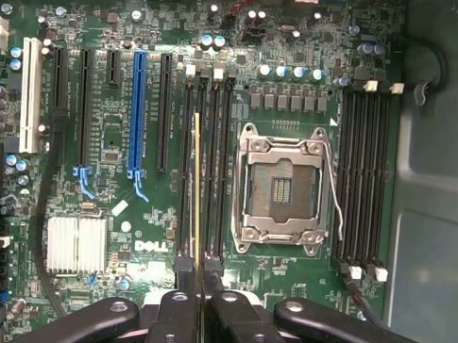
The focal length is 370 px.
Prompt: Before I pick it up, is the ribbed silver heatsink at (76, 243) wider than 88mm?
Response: No

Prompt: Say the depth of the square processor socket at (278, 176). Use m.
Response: The depth is 0.292m.

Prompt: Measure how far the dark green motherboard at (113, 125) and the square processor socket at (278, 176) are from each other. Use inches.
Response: Best guess: 5.3in.

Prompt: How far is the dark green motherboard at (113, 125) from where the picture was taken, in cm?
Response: That's 29.1cm.

